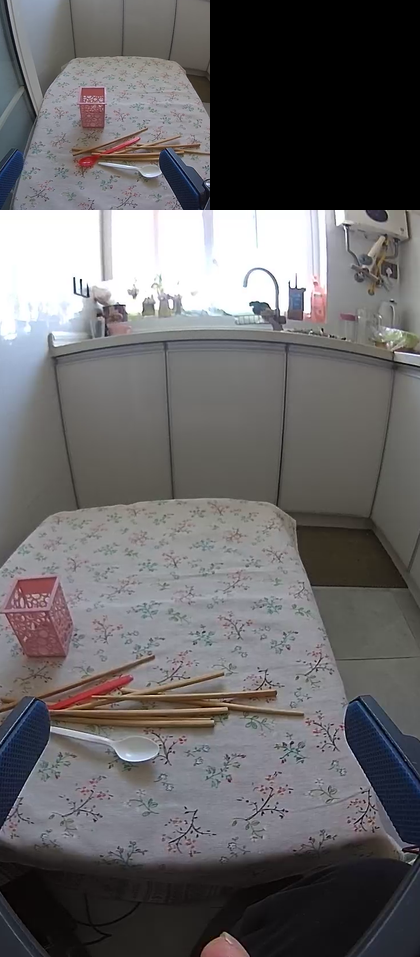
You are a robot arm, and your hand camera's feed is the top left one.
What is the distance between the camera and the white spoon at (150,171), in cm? Looks like 37.0 centimeters.
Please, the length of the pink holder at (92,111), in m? Around 0.125 meters, longest side.
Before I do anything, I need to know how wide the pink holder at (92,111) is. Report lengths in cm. Just about 7.0 centimeters.
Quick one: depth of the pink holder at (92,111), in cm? Looks like 45.5 centimeters.
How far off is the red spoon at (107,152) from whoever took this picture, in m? Roughly 0.421 meters.
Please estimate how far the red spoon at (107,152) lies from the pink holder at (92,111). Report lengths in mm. Looks like 121 millimeters.
